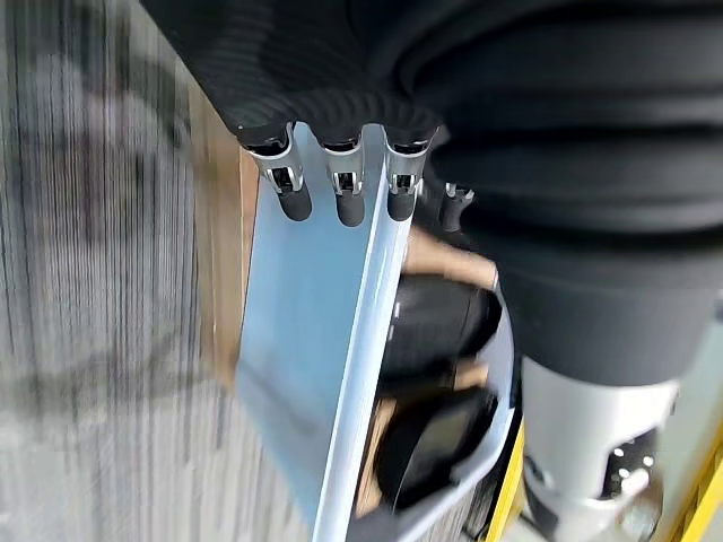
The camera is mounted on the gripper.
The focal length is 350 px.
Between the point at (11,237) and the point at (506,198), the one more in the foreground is the point at (506,198).
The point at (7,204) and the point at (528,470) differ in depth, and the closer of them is the point at (528,470).
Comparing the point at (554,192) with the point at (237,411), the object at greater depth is the point at (237,411).
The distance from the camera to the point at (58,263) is 0.433 meters.
